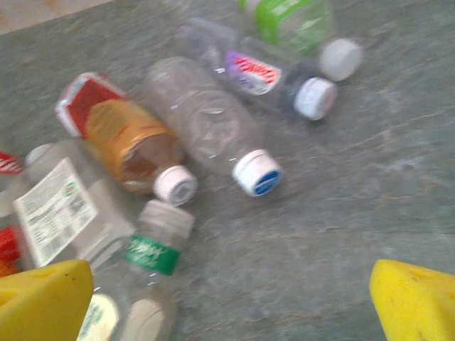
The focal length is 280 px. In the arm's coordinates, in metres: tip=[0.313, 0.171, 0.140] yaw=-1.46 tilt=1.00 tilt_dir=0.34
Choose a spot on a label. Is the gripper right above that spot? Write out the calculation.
Label: at (57, 209)
Where the gripper would land: (288, 298)
Error right in the picture ≈ -0.180 m
Error up in the picture ≈ 0.069 m
Picture right, in the arm's axes = (cos(yaw), sin(yaw)) = (cos(-1.46), sin(-1.46)) = (0.111, -0.994)
Picture up, in the arm's axes = (-sin(yaw), cos(yaw)) = (0.994, 0.111)
Move = error right × picture right + error up × picture up = -0.180 × (0.111, -0.994) + 0.069 × (0.994, 0.111) = (0.049, 0.187) m
Target = tip + move = (0.313, 0.171) + (0.049, 0.187) = (0.362, 0.358) m
Length of the move = √(0.049² + 0.187²) = 0.193 m
Lined up (within 0.02 m)? 0.193 ≥ 0.02, so no
